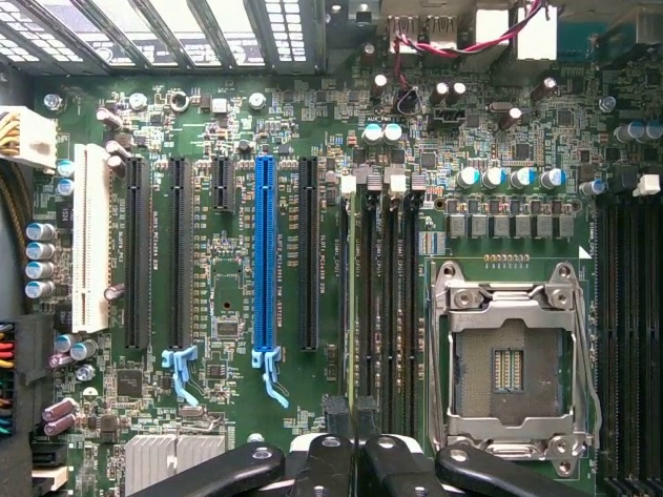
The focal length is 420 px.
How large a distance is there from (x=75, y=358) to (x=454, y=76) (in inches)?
9.01

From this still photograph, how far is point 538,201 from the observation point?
0.204 meters

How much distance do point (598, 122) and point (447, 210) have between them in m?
0.088

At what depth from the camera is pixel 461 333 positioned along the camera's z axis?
0.199m

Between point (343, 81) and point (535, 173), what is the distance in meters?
0.104

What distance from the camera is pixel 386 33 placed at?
19.6 centimetres

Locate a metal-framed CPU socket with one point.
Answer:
(511, 361)

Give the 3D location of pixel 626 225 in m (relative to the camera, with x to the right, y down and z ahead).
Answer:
(0.145, -0.011, 0.201)

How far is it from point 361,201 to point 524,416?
0.131 meters

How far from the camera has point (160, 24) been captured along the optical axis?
6.40 inches

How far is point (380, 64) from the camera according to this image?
0.671 ft

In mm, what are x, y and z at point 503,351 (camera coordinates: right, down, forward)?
(84, 50, 199)

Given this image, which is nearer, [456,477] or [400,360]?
[456,477]

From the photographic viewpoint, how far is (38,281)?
19.6 centimetres

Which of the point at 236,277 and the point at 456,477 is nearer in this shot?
the point at 456,477

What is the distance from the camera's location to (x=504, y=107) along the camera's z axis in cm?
20.3

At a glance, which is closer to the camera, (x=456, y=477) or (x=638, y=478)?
(x=456, y=477)

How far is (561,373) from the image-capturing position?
7.87 inches

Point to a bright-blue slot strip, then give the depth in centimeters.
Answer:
(266, 257), 19.6 centimeters
